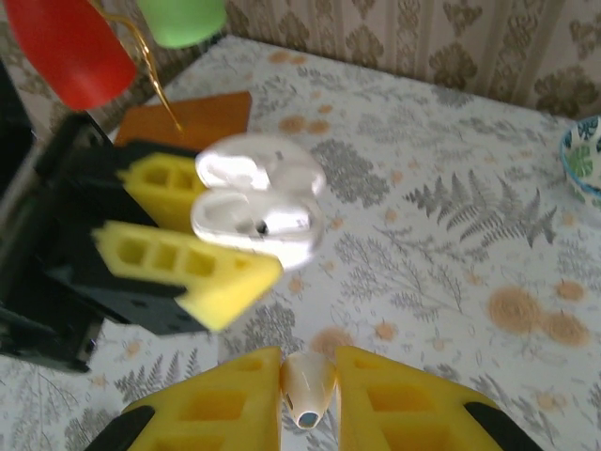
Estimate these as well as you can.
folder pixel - no folder in this image
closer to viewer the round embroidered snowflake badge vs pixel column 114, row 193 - not in this picture
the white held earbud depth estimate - 8.0 centimetres
